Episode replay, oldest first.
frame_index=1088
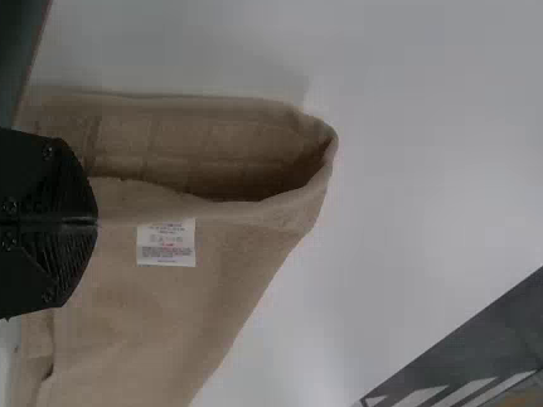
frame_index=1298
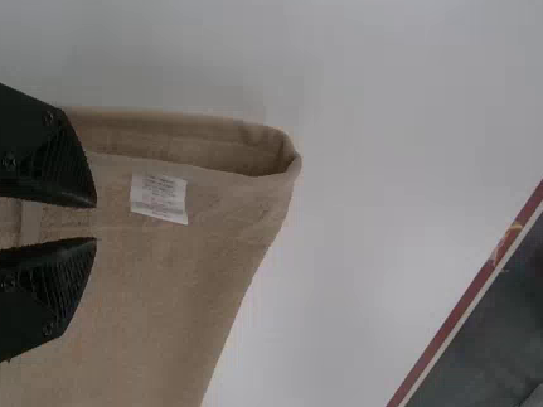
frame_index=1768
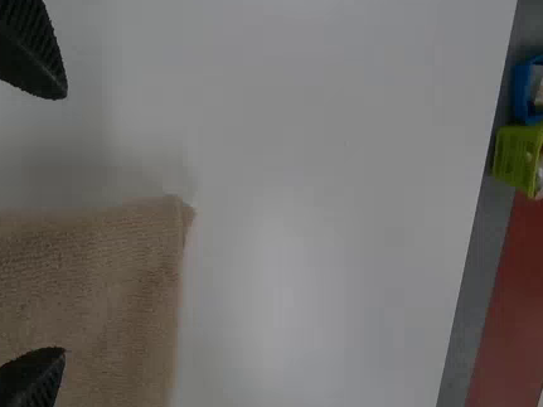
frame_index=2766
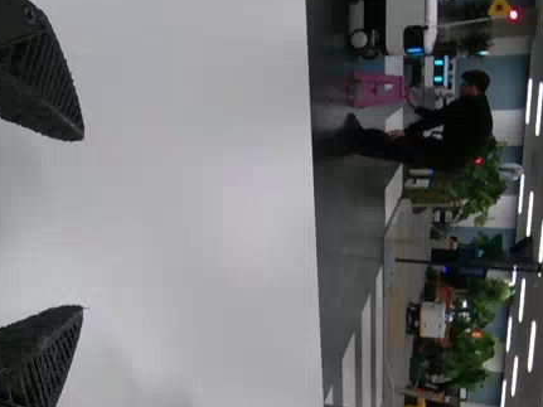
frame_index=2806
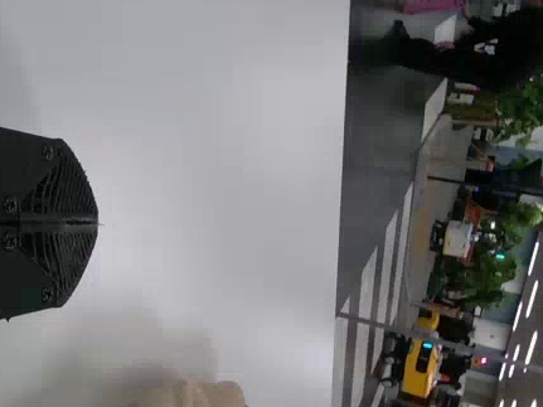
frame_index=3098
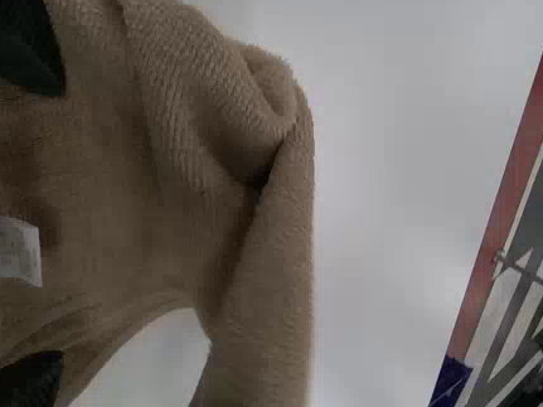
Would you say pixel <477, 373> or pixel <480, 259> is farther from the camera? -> Pixel <477, 373> is deeper.
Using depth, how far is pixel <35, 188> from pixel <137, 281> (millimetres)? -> About 78 mm, straight-line.
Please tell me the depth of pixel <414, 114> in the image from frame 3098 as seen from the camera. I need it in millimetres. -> Depth: 377 mm.
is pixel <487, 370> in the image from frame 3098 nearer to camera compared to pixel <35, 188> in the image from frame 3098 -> No
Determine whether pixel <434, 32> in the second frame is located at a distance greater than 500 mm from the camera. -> No
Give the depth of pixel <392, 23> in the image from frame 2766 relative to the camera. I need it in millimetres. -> Approximately 4255 mm.
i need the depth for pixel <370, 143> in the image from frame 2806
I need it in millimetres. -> 4286 mm from the camera.
